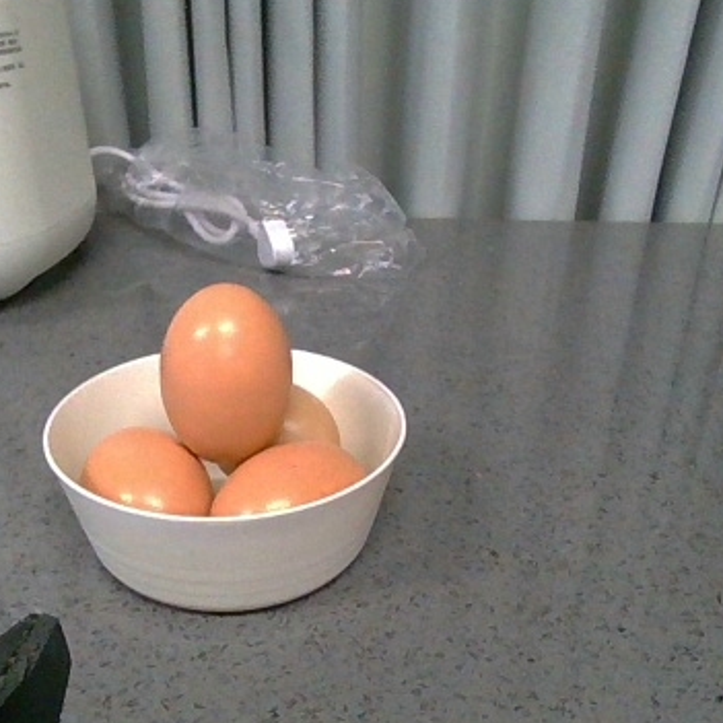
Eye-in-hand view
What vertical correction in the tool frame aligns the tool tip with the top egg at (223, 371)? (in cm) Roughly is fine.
It's 3 centimetres down in the gripper's frame.
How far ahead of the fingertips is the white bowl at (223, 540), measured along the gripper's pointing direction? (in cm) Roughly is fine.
11 centimetres more.
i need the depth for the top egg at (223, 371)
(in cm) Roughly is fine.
About 25 centimetres from the camera.
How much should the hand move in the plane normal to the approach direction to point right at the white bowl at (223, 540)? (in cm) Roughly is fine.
Shift 3 centimetres left and 6 centimetres down.
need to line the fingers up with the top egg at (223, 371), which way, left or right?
Hmm, left.
